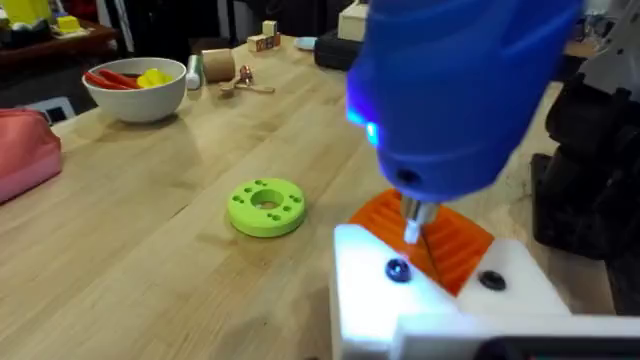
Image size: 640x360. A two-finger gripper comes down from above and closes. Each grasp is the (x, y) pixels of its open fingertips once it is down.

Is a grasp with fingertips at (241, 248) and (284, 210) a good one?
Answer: No

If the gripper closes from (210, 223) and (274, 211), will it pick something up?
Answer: Yes

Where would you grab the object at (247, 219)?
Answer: [[258, 253], [268, 206]]

